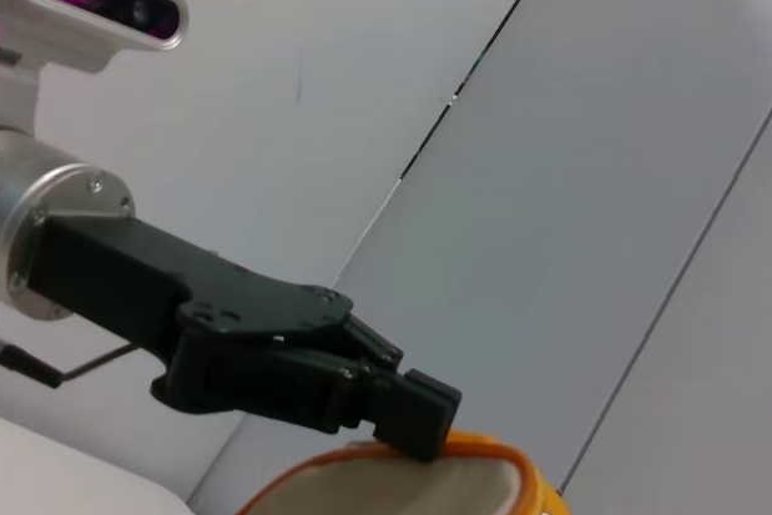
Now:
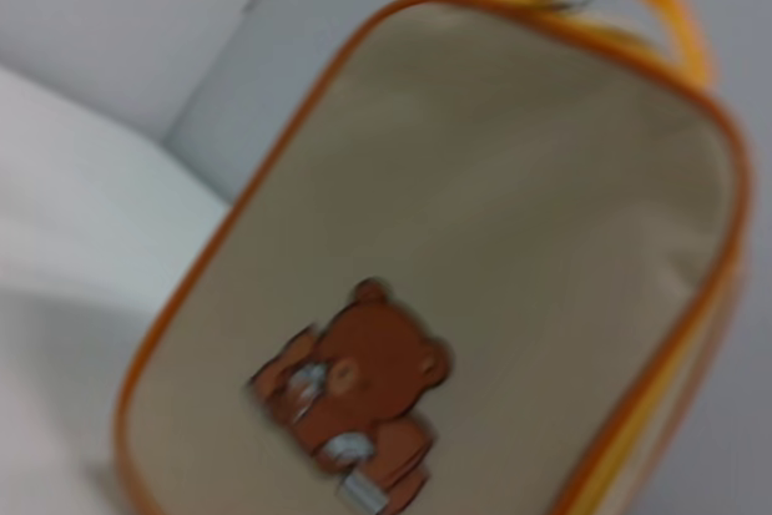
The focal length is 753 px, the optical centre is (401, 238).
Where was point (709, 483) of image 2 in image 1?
out of view
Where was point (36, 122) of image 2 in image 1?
[41, 491]
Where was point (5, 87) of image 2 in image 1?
[22, 448]
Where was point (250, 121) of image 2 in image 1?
[285, 469]
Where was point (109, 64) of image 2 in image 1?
[144, 410]
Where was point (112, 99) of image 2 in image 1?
[144, 446]
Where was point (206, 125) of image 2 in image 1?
[240, 471]
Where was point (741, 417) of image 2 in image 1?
out of view
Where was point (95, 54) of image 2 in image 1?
[130, 401]
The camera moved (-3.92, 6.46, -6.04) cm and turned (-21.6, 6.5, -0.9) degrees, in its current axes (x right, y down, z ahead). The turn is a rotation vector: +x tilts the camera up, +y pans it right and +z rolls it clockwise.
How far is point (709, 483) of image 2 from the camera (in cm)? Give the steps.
Same point in image 1: out of view, so can't triangulate
Depth ≈ 53.5 cm
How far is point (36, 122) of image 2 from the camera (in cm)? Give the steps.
Same point in image 1: (41, 491)
Lens distortion: small
With the camera's turn undone = (41, 491) rotated by (21.6, -6.5, 0.9) degrees = (-50, 198)
Disparity in x = -50 − 36 = -86 px
Pixels from centre = -50 − 401 = -451 px
Depth = (focal length × move right − pixels from centre × move ahead) ÷ disparity = (753 × (-3.92) − (-451) × (-6.04)) ÷ (-86) = (-2951.76 − 2724.04) ÷ (-86) = -5675.8 ÷ (-86) = 66.0 cm
